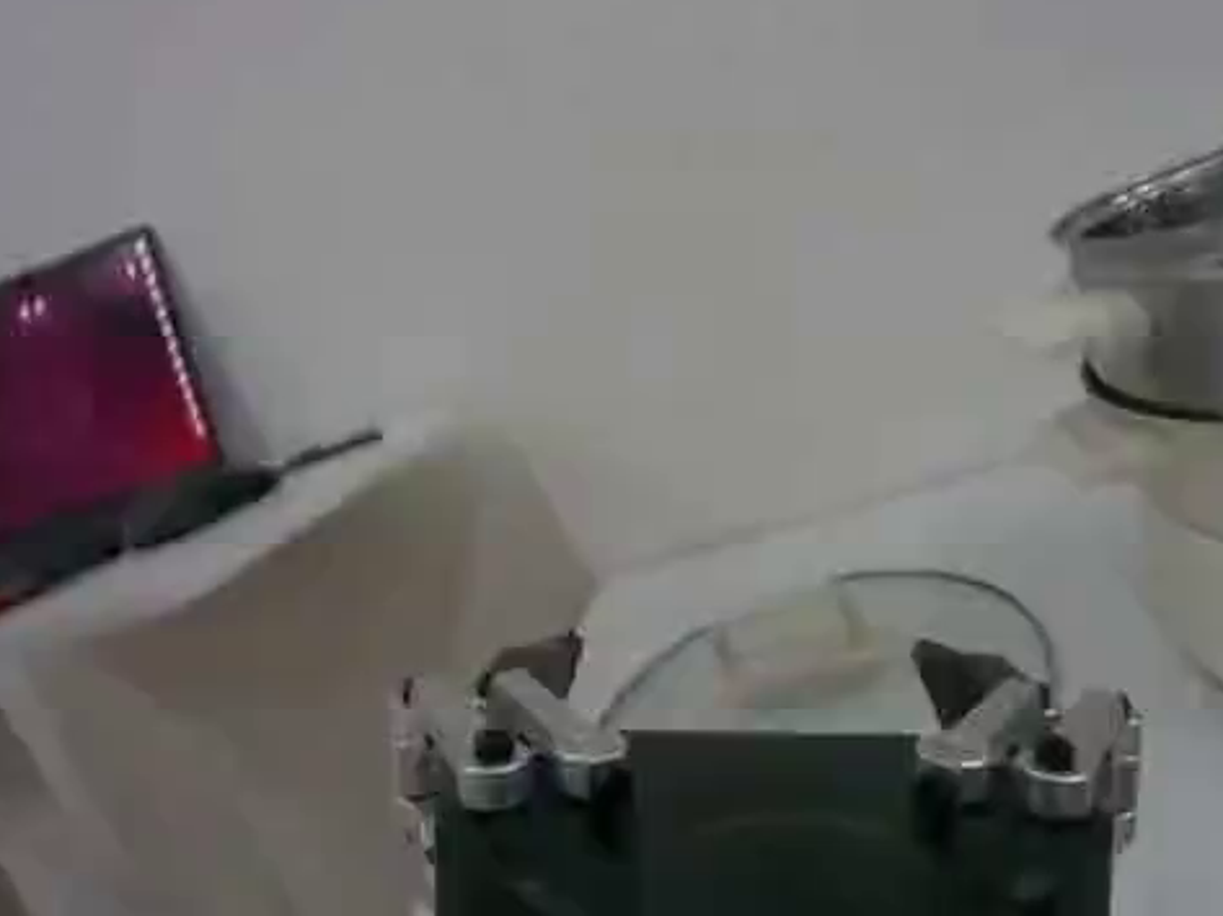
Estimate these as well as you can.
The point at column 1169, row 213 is 7.9 in above the work surface.
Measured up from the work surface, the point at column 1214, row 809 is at 0.0 in.
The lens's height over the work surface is 11.7 in.
